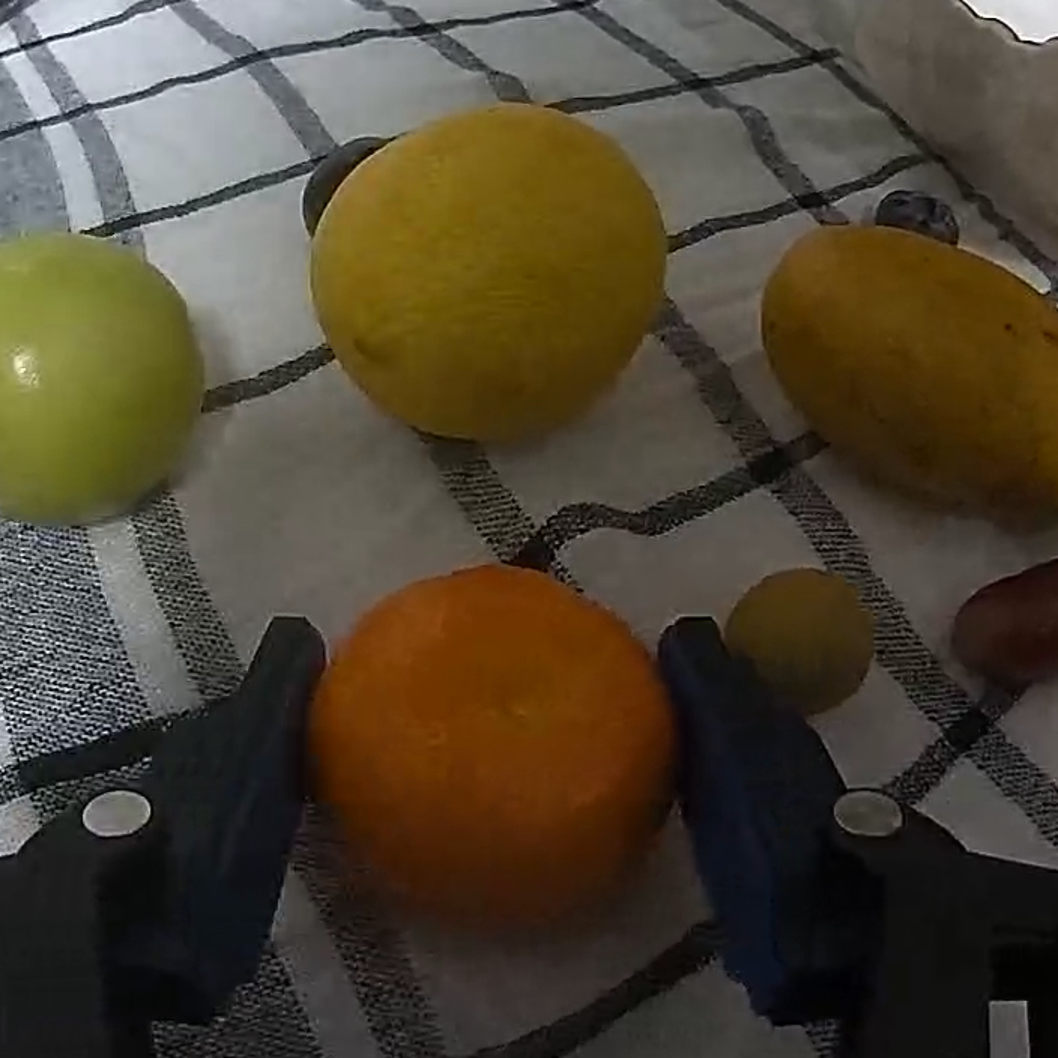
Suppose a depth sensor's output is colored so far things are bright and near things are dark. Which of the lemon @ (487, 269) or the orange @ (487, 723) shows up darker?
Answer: The orange
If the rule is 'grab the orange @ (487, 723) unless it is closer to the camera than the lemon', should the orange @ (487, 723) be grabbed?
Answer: No
